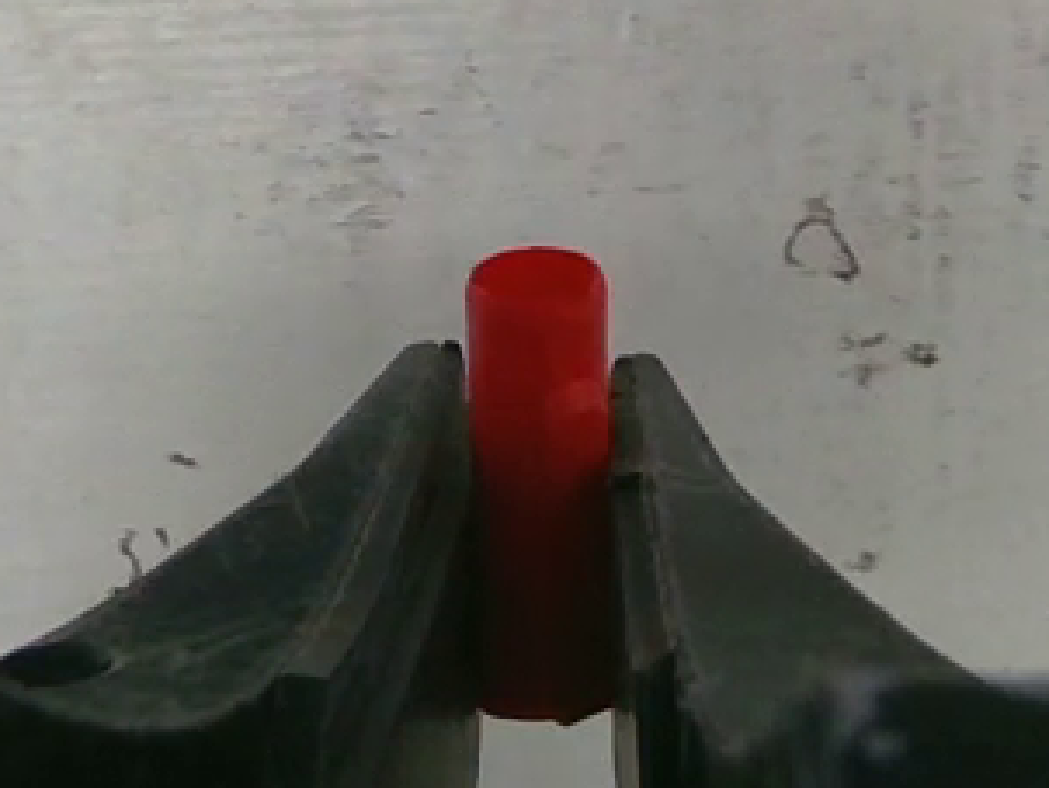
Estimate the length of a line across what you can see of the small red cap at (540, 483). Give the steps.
Actual size ≈ 3.8 cm
Edge pixels: (534, 247), (546, 719)
Apparent size = √((546 − 534)² + (719 − 247)²) = 472 px
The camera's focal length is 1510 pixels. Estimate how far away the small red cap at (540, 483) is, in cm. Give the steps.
Distance = focal length × actual size / apparent size = 1510 × 3.8 / 472 = 12.2 cm
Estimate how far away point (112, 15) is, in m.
0.218
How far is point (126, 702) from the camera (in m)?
0.066
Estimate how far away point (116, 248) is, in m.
0.219
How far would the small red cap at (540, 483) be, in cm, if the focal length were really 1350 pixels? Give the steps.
Distance = focal length × actual size / apparent size = 1350 × 3.8 / 472 = 10.9 cm
